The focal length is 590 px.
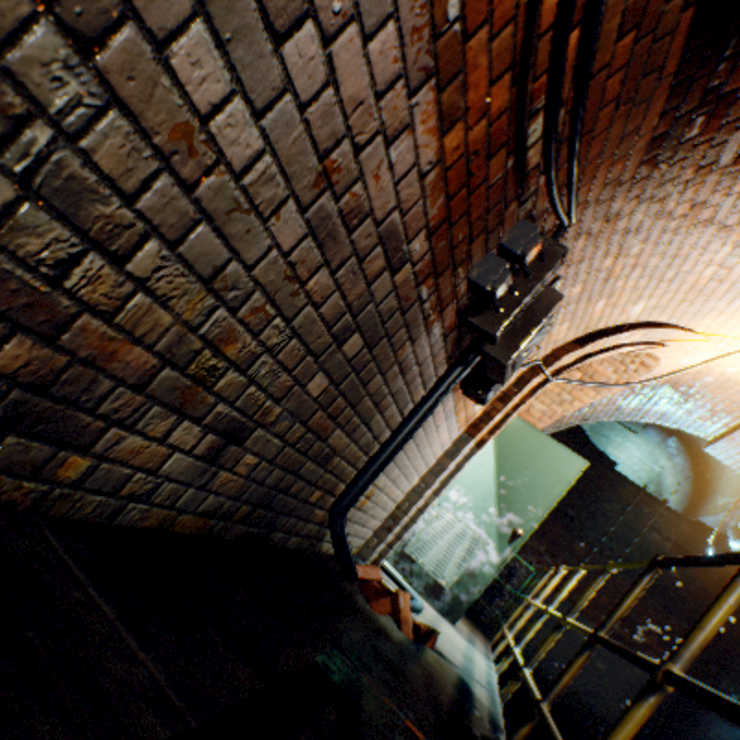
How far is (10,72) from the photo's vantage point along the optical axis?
0.69 m

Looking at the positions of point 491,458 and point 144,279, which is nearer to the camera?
point 144,279

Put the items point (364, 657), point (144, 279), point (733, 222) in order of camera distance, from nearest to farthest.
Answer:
point (144, 279) → point (364, 657) → point (733, 222)

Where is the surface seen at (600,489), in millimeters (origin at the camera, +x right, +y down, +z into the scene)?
(4576, 2454, 12738)

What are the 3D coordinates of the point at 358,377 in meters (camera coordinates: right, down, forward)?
(-0.06, 0.03, 2.32)

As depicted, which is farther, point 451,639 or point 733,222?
point 451,639

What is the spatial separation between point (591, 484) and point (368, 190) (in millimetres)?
12442

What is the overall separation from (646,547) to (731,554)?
11.1 m

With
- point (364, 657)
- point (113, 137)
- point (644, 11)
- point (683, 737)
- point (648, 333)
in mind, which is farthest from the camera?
point (683, 737)

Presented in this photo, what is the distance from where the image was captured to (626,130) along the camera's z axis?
2584 mm

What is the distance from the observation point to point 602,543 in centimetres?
1242

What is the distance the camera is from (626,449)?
86.4ft

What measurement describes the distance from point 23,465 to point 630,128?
257cm

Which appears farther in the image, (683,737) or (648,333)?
(683,737)

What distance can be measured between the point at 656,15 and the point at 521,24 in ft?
2.46

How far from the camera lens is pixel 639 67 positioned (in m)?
2.24

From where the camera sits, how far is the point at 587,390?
6852 millimetres

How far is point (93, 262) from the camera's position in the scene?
3.18 ft

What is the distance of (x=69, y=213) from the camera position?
0.87m

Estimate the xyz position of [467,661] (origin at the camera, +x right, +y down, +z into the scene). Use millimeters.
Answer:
(715, 2241, 4652)

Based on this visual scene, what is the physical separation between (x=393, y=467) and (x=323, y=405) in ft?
5.66

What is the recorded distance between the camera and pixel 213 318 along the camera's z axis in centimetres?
134

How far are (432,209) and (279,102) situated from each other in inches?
34.2
